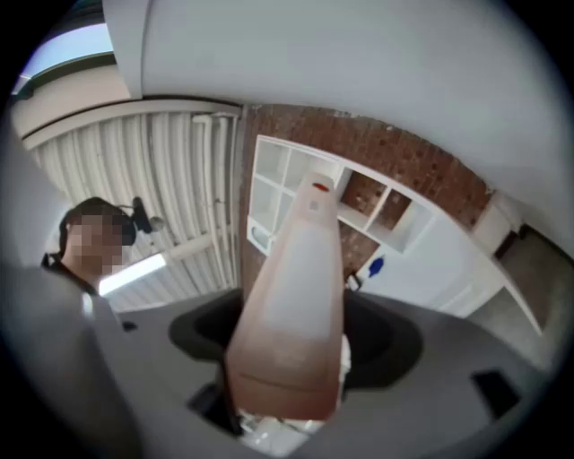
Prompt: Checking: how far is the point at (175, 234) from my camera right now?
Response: 69.2 inches.

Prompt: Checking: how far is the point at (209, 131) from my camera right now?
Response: 41.2 inches.

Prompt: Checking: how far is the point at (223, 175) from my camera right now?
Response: 57.6 inches.

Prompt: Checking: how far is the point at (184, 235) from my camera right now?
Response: 73.8 inches.

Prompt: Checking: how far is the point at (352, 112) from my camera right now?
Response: 27.7 inches.

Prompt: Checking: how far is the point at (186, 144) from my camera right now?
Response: 49.5 inches.

